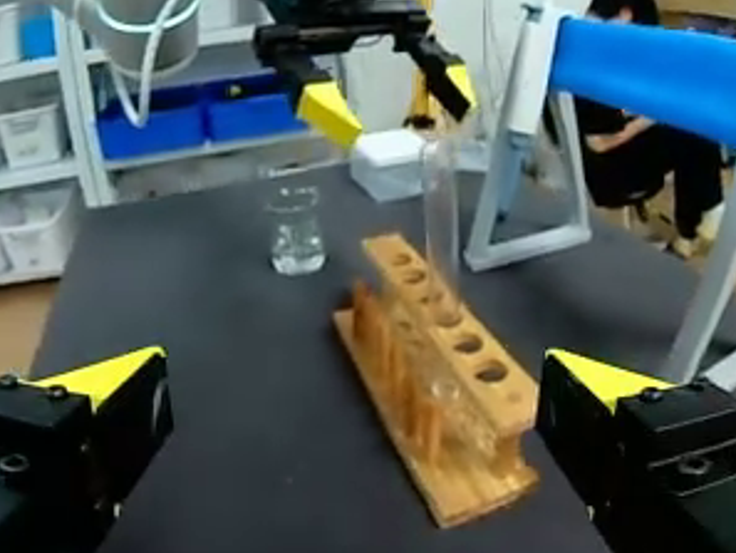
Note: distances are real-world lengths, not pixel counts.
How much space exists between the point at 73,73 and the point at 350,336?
5.691 ft

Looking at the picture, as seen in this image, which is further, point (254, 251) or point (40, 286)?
point (40, 286)

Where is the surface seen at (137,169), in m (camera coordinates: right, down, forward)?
(-1.005, -0.433, 2.088)

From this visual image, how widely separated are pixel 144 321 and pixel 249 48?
211.6 cm

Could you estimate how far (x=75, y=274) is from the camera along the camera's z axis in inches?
23.26

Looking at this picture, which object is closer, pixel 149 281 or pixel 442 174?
pixel 442 174

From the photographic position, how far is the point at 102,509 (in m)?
0.08

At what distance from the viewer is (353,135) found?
0.938ft

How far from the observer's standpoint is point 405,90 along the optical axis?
2555 mm

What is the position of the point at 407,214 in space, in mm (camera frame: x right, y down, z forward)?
(54, -84, 705)

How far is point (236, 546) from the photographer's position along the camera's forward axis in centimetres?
29.2

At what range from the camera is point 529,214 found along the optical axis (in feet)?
2.21

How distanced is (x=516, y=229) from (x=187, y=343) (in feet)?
1.35

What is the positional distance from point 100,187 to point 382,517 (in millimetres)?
1916

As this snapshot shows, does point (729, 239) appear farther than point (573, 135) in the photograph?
No

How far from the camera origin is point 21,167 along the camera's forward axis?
1760 millimetres

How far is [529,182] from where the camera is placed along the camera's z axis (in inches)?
30.21

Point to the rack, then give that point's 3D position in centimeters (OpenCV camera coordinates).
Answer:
[434,398], at (4.4, 8.2, 34.4)
